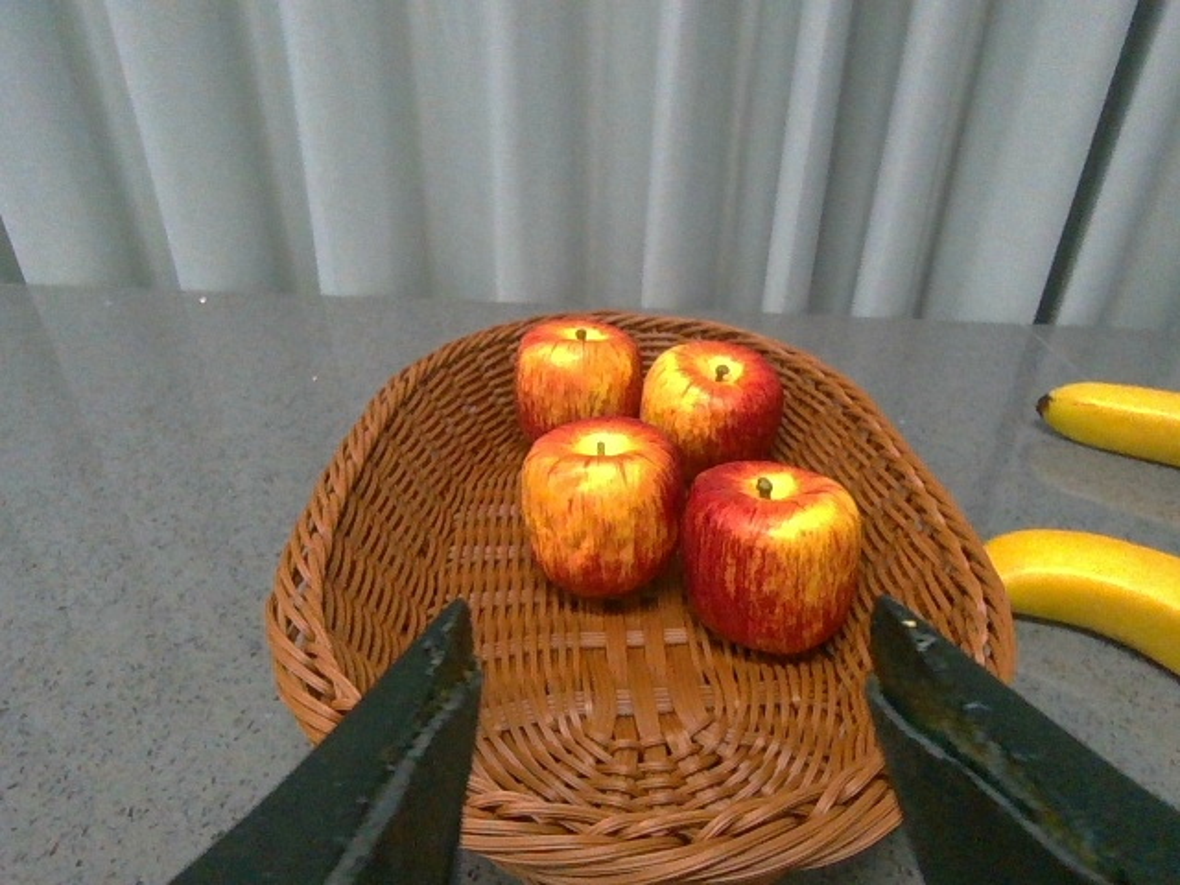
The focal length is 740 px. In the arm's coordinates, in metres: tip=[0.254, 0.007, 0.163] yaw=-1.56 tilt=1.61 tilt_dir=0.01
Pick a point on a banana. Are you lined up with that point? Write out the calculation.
Banana: at (1103, 585)
Spot straight below the gripper: below the image
Gap right in the image: about 0.203 m
Gap up in the image: about 0.154 m
Image right, in the arm's axes = (cos(yaw), sin(yaw)) = (cos(-1.56), sin(-1.56)) = (0.011, -1.000)
Image up, in the arm's axes = (-sin(yaw), cos(yaw)) = (1.000, 0.011)
Move = gap right * image right + gap up * image up = 0.203 * (0.011, -1.000) + 0.154 * (1.000, 0.011) = (0.156, -0.201) m
Target = tip + move = (0.254, 0.007) + (0.156, -0.201) = (0.410, -0.194) m
Length of the move = sqrt(0.156^2 + (-0.201)^2) = 0.254 m
Lined up (within 0.02 m)? 0.254 >= 0.02, so no
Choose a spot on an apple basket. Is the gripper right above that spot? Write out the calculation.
Apple basket: at (649, 751)
Spot straight below the gripper: below the image
Gap right in the image: about 0.014 m
Gap up in the image: about 0.086 m
Image right, in the arm's axes = (cos(yaw), sin(yaw)) = (cos(-1.56), sin(-1.56)) = (0.011, -1.000)
Image up, in the arm's axes = (-sin(yaw), cos(yaw)) = (1.000, 0.011)
Move = gap right * image right + gap up * image up = 0.014 * (0.011, -1.000) + 0.086 * (1.000, 0.011) = (0.086, -0.013) m
Target = tip + move = (0.254, 0.007) + (0.086, -0.013) = (0.340, -0.006) m
Length of the move = sqrt(0.086^2 + (-0.013)^2) = 0.087 m
Lined up (within 0.02 m)? 0.087 >= 0.02, so no
